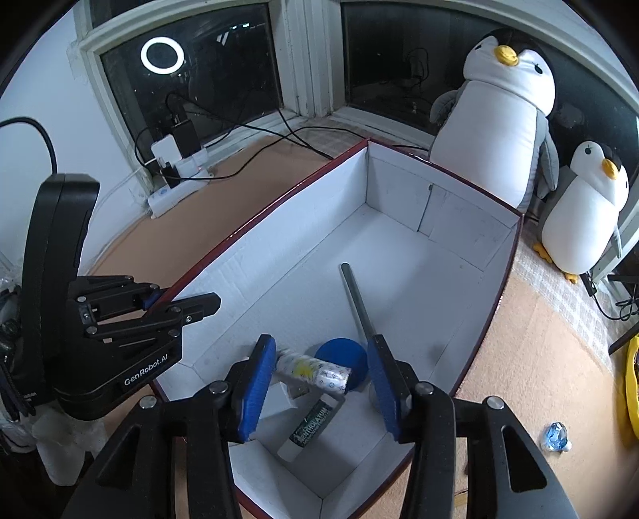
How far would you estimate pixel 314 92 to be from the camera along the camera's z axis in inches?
18.28

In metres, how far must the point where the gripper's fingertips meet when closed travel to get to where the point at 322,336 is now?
0.109

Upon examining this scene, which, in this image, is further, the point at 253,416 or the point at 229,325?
the point at 229,325

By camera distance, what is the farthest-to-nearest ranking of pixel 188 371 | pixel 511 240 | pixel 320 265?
pixel 320 265
pixel 188 371
pixel 511 240

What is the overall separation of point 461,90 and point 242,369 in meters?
0.401

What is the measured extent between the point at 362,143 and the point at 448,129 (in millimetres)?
157

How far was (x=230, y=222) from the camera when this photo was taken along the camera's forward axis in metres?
0.333

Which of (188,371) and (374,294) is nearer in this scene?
(188,371)

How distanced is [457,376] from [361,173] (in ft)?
0.796

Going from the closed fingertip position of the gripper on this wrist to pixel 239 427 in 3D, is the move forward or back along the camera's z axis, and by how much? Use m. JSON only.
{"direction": "back", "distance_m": 0.065}

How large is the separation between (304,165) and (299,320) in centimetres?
28.2

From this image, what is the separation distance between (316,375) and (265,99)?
597 mm

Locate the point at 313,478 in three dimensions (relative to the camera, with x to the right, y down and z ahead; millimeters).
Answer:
(-6, 176, 163)

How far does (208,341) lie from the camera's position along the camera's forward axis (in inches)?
8.99

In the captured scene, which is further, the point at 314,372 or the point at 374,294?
the point at 374,294

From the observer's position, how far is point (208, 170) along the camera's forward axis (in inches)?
16.52

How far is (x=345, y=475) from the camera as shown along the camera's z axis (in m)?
0.163

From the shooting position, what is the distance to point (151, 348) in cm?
10.5

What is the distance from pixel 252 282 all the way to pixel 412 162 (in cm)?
20.9

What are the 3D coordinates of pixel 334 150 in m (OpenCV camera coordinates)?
(0.025, -0.241, 0.424)

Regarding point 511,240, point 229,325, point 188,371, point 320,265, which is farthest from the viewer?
point 320,265

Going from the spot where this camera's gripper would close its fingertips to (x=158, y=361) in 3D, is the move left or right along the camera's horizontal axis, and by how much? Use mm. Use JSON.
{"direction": "left", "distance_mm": 88}

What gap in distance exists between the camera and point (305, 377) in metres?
0.189

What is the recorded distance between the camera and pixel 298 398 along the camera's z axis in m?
0.204

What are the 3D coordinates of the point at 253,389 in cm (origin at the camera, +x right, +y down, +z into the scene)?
(-2.4, 4.1, 8.0)

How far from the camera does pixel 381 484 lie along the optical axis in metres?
0.089

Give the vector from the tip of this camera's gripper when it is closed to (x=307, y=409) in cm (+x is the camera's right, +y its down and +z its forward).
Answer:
(-1.3, 8.2, 7.0)
